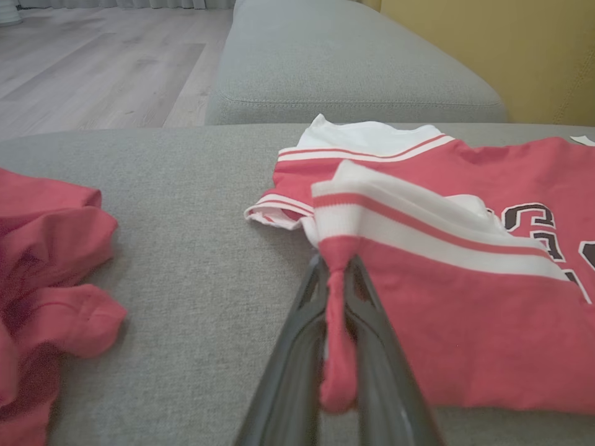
the red cloth at (336,322) distance from lens = 7.7 centimeters
pixel (87,398) distance from lens = 13.0 centimeters
the yellow backrest at (558,56) distance from lens = 46.2 centimeters
pixel (207,143) distance from lens = 30.1 centimeters
